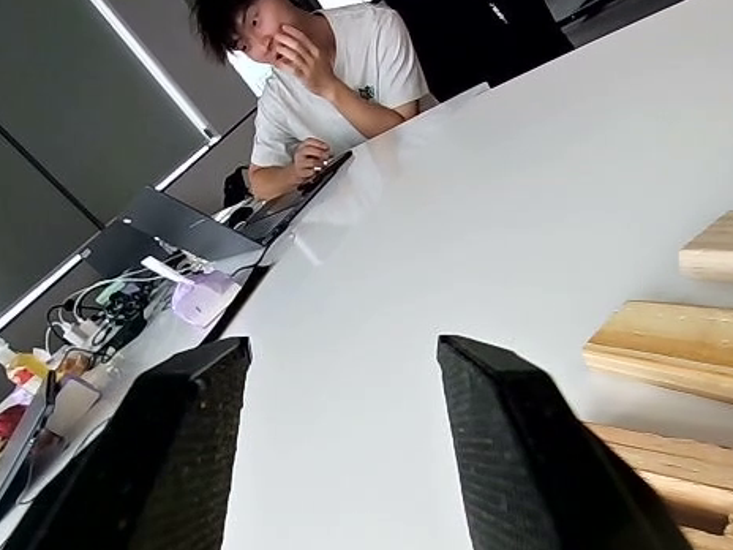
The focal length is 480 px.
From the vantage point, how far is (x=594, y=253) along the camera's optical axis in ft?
1.056

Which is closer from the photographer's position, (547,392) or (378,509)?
(547,392)

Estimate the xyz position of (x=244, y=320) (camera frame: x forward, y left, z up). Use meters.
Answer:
(0.651, 0.170, -0.063)

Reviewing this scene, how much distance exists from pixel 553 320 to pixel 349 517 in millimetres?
167

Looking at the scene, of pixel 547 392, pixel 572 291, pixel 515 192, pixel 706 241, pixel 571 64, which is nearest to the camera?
pixel 547 392

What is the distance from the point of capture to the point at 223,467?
78 millimetres

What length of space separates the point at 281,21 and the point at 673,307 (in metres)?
0.969

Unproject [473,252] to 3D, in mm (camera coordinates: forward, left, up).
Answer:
(415, -89, 18)

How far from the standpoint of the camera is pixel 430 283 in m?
0.417

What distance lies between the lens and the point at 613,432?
18.8 centimetres

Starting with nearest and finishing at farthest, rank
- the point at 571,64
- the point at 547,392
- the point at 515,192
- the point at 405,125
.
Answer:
the point at 547,392 → the point at 515,192 → the point at 571,64 → the point at 405,125

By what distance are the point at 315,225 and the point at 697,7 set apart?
20.90 inches

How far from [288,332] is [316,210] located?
0.397 m

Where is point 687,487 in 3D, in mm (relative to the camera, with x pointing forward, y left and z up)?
(159, -104, -70)

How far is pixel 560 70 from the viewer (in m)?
0.644

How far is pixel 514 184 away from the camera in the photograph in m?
0.468

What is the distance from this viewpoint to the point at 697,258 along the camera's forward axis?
0.247 meters

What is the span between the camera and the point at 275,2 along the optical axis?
98.5cm

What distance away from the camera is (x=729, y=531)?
0.473 ft

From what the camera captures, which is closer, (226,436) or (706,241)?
(226,436)

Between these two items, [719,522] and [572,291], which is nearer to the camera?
[719,522]

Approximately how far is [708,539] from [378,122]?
39.19 inches

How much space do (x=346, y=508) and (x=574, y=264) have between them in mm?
211
